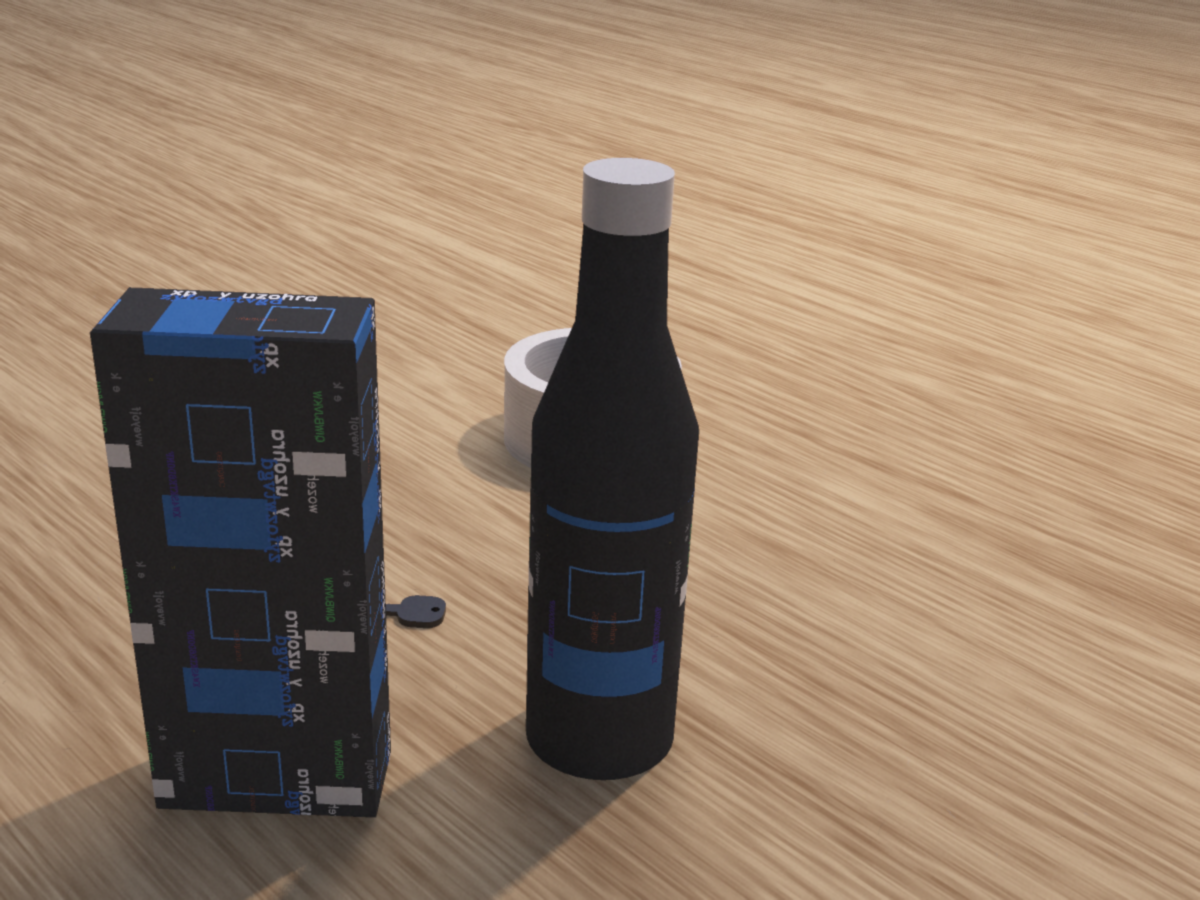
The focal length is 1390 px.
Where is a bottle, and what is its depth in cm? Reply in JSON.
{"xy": [612, 496], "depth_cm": 47.6}
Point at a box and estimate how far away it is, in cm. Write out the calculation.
Pixel: (251, 544)
Edge pixels: (121, 557), (383, 547)
Size in the image = √((383 − 121)² + (557 − 547)²) = 262 px
Physical size ≈ 8.6 cm
Depth = focal length × physical size ÷ size in the image = 1390 × 8.6 ÷ 262 = 45.6 cm
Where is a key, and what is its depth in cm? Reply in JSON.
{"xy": [418, 611], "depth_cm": 62.3}
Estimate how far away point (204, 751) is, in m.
0.496
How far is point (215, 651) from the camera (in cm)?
47.6
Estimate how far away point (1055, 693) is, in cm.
59.5
